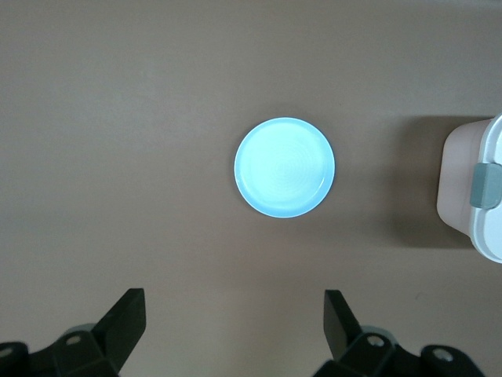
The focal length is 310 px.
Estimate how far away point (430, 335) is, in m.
0.64
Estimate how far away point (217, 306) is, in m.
0.63
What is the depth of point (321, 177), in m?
0.58
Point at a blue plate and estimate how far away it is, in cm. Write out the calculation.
Pixel: (285, 159)
Edges: (234, 168), (334, 168)
Apparent size = 334 - 234 = 100 px
Actual size ≈ 18.7 cm
Distance from the camera = focal length * actual size / apparent size = 310 * 18.7 / 100 = 58.0 cm
